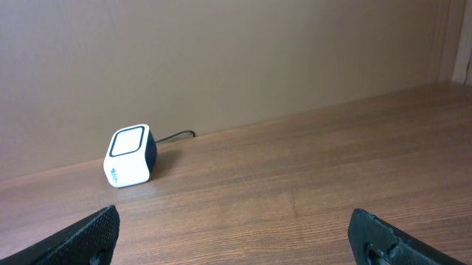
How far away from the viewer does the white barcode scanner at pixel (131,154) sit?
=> 48.3 centimeters.
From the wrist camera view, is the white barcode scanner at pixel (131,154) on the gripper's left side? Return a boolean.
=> True
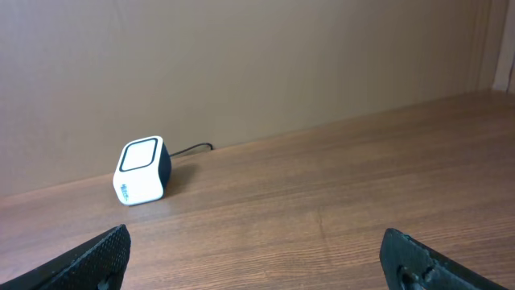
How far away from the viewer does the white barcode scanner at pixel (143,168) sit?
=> 48.4 centimeters.
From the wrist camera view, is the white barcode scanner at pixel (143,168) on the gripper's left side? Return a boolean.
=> True
